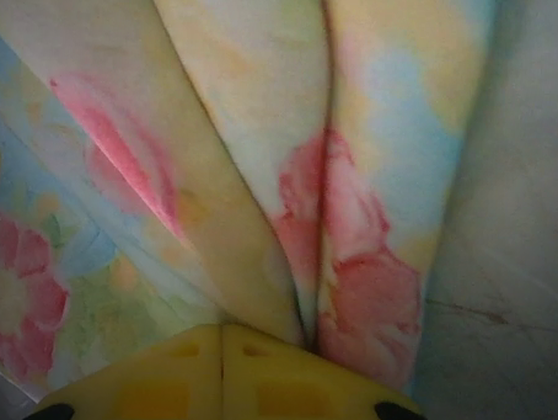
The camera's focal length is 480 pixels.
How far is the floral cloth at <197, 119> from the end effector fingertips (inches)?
1.8 inches.
